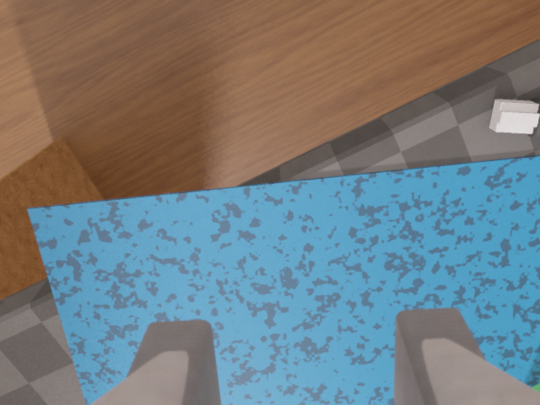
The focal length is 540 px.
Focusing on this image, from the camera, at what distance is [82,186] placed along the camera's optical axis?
1.028 m

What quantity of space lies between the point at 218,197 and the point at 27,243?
2.185 feet

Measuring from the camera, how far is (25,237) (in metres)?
0.800

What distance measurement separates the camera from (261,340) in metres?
0.249

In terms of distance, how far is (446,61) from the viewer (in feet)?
3.248

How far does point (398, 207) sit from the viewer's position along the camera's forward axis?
0.739 feet

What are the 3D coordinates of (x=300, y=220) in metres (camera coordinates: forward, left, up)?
(0.227, -0.013, -0.008)

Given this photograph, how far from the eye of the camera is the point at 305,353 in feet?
0.828

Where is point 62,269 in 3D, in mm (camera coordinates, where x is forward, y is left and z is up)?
(235, 89, -29)

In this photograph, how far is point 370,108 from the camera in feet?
3.354

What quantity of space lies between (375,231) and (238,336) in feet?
0.262

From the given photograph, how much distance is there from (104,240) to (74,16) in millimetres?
853

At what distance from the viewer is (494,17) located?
0.961 m

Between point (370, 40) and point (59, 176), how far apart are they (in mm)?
612

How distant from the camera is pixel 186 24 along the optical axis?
3.169 ft

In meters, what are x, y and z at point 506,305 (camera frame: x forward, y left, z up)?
(0.244, -0.110, -0.048)
